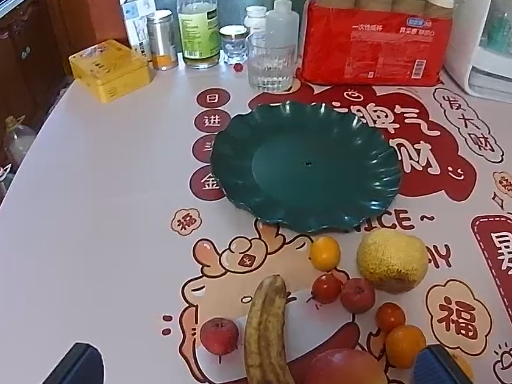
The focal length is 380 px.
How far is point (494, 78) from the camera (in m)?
0.586
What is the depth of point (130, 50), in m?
0.618
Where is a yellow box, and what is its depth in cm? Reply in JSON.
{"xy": [108, 66], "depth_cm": 58.3}
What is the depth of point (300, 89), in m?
0.605
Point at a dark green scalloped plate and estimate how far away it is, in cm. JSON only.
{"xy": [308, 168], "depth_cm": 46.9}
